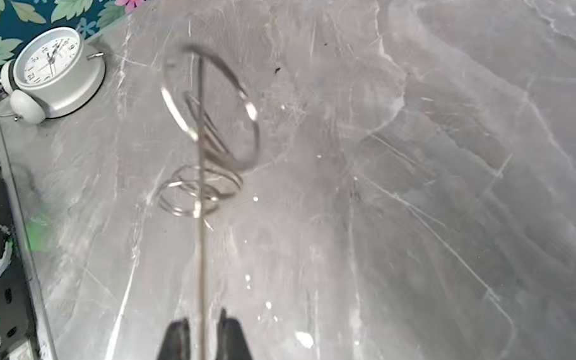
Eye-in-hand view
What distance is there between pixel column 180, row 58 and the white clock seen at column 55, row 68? approx. 16.5 centimeters
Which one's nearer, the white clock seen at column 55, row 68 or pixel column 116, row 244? pixel column 116, row 244
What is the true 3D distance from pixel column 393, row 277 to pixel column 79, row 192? approx. 32.3 centimeters
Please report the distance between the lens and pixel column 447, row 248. approx. 38.0 centimeters
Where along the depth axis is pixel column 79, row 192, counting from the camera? approx. 45.1 centimeters
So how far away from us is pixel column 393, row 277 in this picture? approx. 37.5 centimeters
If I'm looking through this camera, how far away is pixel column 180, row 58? approx. 52.3 centimeters
